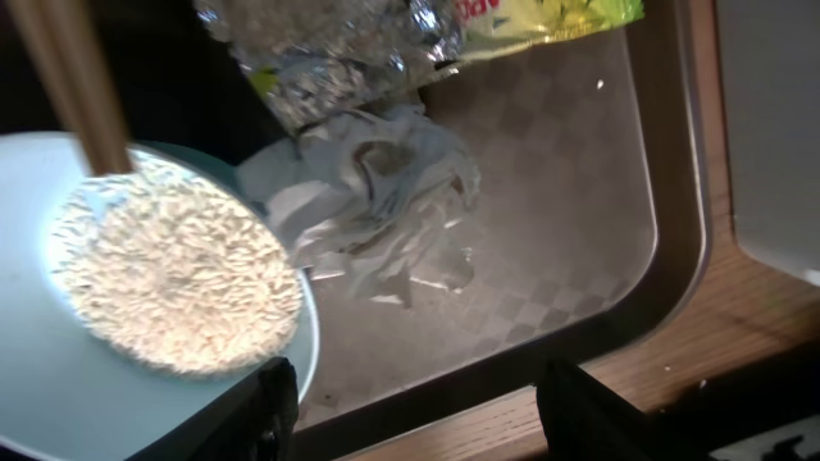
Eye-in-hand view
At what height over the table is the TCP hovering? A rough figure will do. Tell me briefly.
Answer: The tips are 8 centimeters up.
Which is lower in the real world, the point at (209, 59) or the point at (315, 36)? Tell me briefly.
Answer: It's the point at (209, 59).
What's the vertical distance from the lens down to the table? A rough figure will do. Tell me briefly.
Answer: It's 16 centimeters up.
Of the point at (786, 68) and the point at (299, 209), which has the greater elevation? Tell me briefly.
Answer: The point at (299, 209) is higher.
